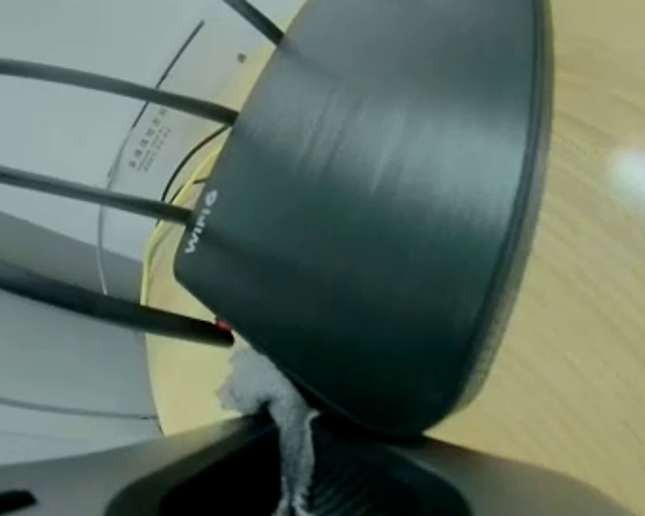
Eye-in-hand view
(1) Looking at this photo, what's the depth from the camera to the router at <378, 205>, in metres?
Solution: 0.087 metres
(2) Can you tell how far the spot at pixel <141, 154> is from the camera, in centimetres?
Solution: 38.7 centimetres
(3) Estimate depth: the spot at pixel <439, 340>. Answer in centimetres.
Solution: 6.6 centimetres
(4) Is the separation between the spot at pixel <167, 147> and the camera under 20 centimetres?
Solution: No
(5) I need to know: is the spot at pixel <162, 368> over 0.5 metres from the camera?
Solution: No
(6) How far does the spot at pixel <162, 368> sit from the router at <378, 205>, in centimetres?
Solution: 25.1 centimetres
